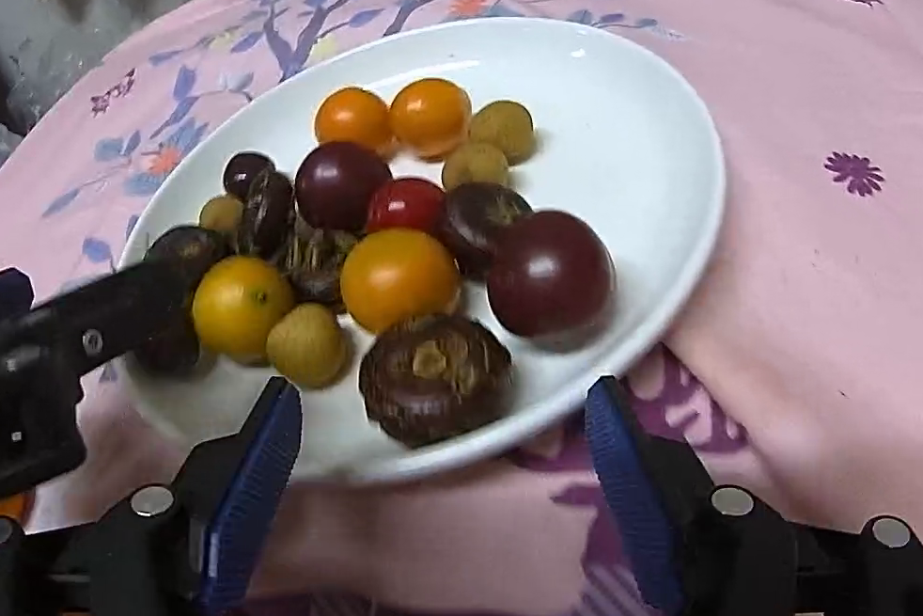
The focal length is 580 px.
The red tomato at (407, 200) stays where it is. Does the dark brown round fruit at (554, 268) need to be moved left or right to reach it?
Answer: left
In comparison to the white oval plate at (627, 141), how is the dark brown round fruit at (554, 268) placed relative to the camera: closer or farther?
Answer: closer
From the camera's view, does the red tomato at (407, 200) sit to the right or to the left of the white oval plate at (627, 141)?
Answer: left
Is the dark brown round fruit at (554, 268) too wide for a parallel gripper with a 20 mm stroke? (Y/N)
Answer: Y
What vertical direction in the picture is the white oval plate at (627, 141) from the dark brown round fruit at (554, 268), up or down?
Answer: up
